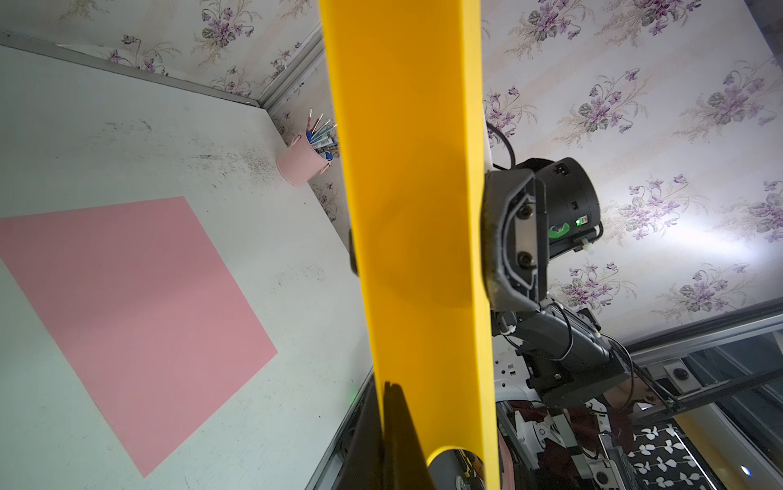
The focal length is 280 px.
How far from the tips of my gripper is the pink sheet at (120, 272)?
Options: 628mm | 426mm
426mm
